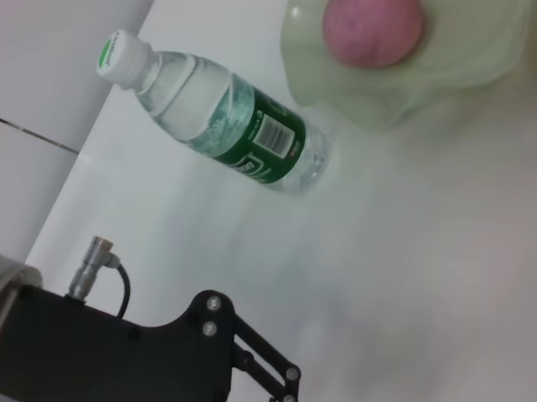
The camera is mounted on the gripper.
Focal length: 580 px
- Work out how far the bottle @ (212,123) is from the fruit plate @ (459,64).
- about 6.5 inches
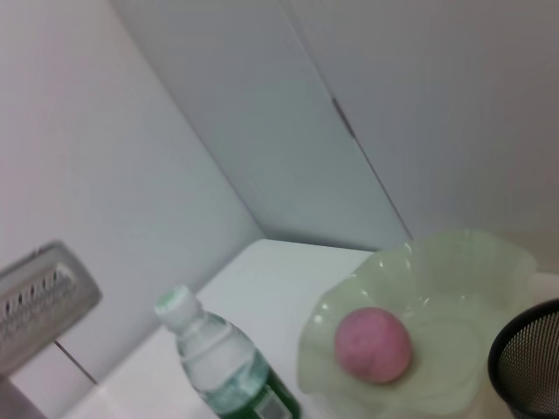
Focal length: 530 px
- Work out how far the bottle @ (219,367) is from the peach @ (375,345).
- about 5.1 inches
